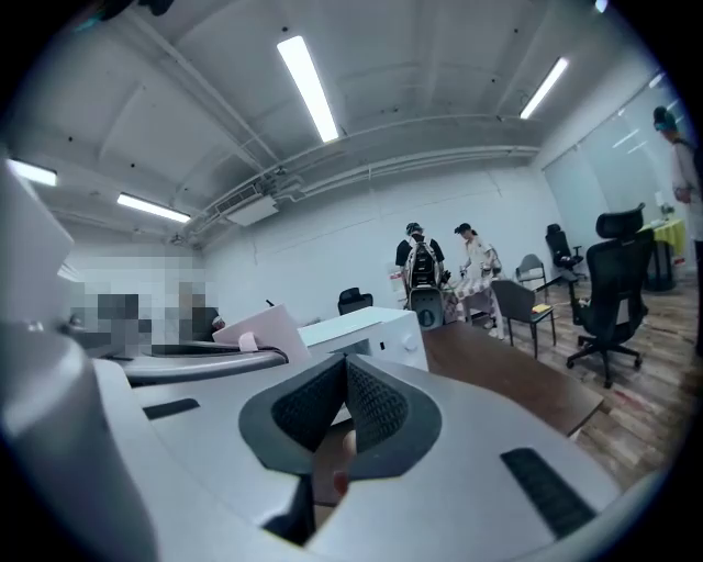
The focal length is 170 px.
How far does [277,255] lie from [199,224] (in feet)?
6.426

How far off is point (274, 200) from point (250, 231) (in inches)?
42.66

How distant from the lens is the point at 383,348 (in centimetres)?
42.1

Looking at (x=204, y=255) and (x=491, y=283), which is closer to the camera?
(x=491, y=283)

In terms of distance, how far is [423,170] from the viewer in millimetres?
2562

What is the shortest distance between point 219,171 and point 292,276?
2220 mm

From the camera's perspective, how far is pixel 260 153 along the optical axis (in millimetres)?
2114

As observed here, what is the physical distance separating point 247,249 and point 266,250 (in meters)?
0.501

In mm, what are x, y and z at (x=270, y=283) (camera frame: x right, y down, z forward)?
(-1511, 145, 3026)

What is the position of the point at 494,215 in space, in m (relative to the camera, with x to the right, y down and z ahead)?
(2.615, -1.089, 2.323)

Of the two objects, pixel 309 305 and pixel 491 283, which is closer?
pixel 491 283

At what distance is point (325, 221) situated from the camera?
112.50 inches

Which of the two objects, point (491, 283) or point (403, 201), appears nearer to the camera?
point (491, 283)

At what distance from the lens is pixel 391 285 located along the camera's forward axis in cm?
257.2

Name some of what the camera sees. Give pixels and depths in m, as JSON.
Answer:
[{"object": "microwave", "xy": [369, 329], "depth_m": 0.416}]

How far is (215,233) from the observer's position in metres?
3.231

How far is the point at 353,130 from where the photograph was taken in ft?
7.521

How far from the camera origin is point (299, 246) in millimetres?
2936
